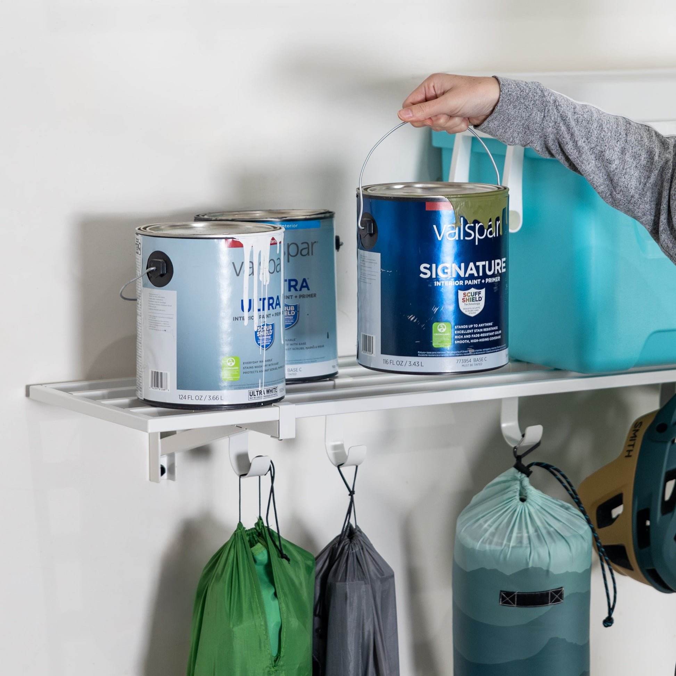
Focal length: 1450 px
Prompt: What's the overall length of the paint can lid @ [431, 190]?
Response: Roughly 0.17 metres

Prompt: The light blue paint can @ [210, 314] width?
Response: Roughly 0.15 metres

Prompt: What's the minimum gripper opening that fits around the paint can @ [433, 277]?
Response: Roughly 0.16 metres

